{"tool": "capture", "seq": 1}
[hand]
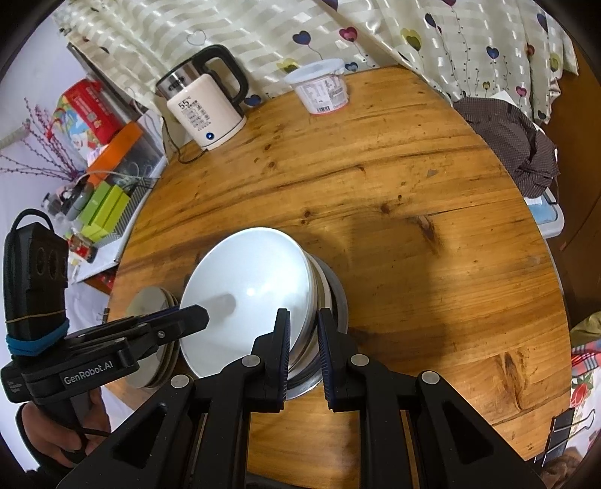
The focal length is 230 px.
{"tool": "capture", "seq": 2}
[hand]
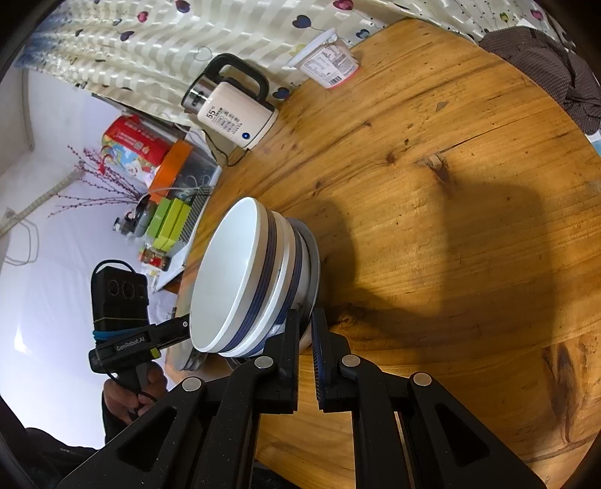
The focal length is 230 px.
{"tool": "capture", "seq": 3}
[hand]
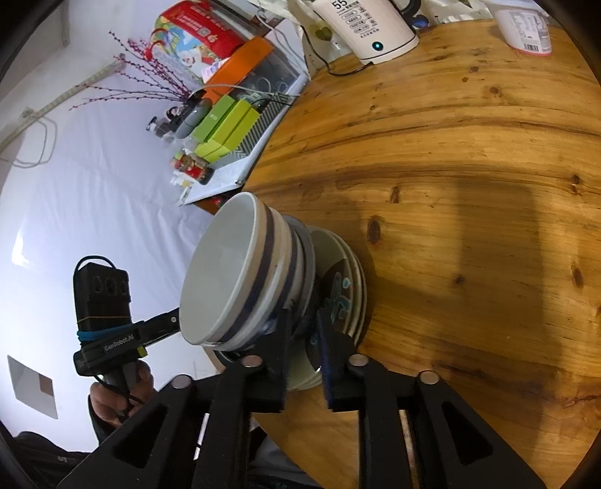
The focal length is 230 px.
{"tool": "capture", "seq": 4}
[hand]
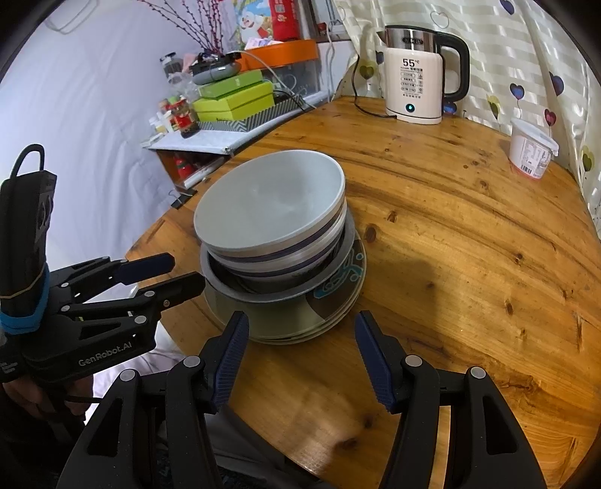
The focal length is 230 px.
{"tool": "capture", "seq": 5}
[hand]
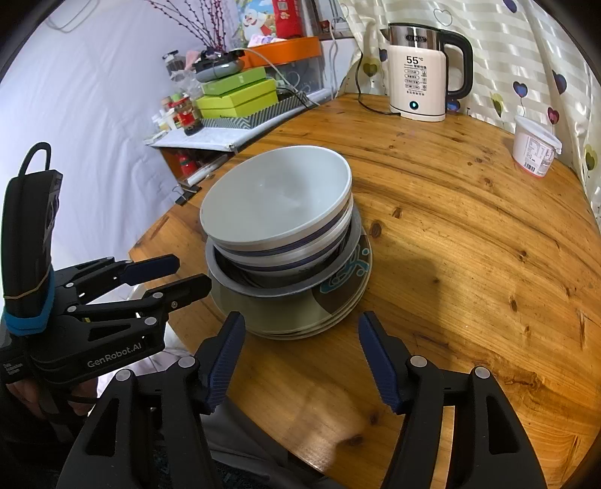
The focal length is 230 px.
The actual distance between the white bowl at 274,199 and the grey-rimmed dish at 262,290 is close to 0.088 metres.
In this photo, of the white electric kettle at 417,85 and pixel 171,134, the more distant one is pixel 171,134.
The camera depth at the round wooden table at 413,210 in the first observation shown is 0.212 metres.
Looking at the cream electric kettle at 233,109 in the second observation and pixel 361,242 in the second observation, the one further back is the cream electric kettle at 233,109 in the second observation.
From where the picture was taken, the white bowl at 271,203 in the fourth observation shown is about 0.199 metres away.
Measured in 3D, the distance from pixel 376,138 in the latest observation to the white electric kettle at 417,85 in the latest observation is 0.186 metres.
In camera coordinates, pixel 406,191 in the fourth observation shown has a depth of 0.273 metres.
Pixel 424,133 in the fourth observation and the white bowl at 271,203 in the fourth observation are 0.387 metres apart.
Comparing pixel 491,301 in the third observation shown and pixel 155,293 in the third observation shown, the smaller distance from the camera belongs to pixel 491,301 in the third observation shown.
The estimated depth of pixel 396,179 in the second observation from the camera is 0.163 metres.
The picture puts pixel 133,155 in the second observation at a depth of 0.671 metres.
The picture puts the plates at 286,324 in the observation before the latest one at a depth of 0.163 metres.
